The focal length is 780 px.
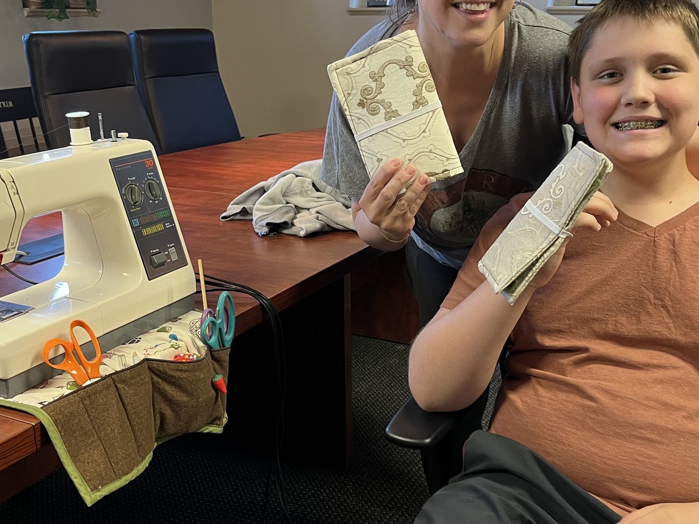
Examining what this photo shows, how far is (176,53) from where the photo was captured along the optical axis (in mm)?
3102

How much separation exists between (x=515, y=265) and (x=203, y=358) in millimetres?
480

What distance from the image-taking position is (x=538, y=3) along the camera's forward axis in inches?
179

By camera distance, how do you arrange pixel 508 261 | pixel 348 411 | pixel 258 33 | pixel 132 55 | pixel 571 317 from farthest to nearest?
pixel 258 33 → pixel 132 55 → pixel 348 411 → pixel 571 317 → pixel 508 261

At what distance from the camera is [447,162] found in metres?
1.21

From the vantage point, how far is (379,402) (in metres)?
2.47

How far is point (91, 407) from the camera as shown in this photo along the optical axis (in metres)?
0.98

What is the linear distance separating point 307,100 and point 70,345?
461 cm

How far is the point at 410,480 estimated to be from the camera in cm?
206

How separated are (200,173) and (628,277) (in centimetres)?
151

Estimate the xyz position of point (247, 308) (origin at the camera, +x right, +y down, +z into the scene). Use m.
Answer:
(-0.16, 0.07, 1.25)

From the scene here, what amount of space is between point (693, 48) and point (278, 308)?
0.75 m

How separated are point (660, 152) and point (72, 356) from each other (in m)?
0.82

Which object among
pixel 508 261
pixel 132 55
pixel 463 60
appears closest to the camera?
pixel 508 261

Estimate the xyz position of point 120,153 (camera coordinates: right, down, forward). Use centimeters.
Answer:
(-33, -16, 112)

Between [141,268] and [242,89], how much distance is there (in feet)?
15.4

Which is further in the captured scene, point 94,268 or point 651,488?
point 94,268

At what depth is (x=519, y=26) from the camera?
1.33 m

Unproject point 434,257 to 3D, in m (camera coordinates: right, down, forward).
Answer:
(0.17, -0.01, 1.58)

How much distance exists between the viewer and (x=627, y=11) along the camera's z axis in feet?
3.48

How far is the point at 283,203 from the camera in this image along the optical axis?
5.69 feet

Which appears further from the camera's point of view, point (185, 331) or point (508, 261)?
point (185, 331)
